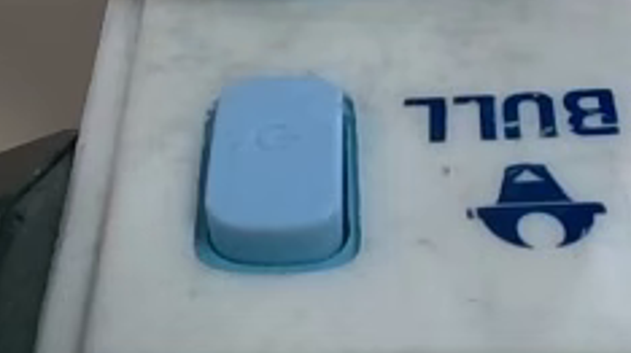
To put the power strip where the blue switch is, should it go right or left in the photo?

Left.

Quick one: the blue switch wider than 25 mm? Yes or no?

No.

